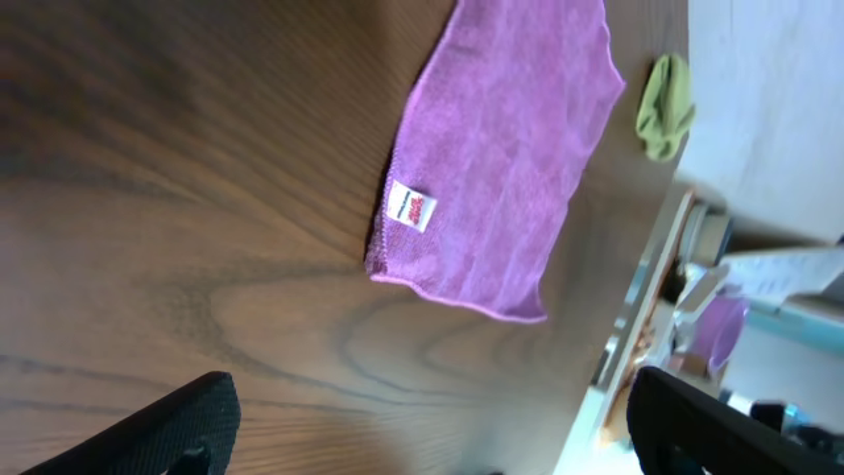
**Question:** I'm about to grab the white label at (412,206). How wide is it?
**Answer:** 2.0 cm

**Question:** Is the purple cloth at (517,91) or is the white label at (412,206) the farther one from the camera?
Options: the white label | the purple cloth
**Answer:** the purple cloth

